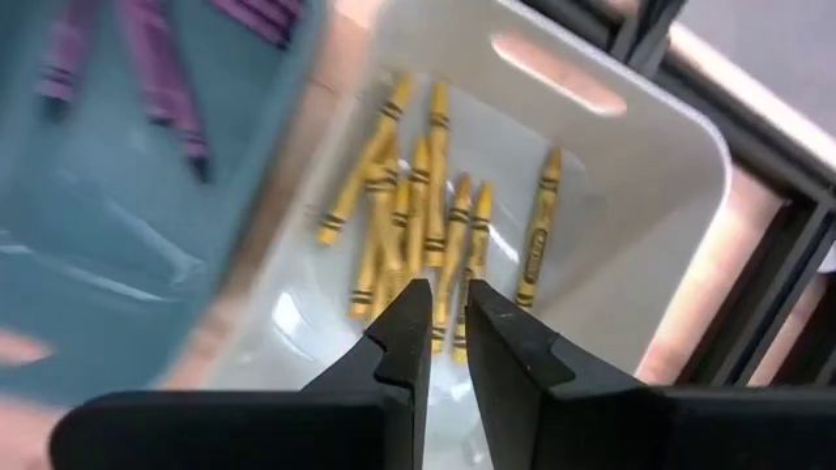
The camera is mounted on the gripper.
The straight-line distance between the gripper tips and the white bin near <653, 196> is 11 centimeters.
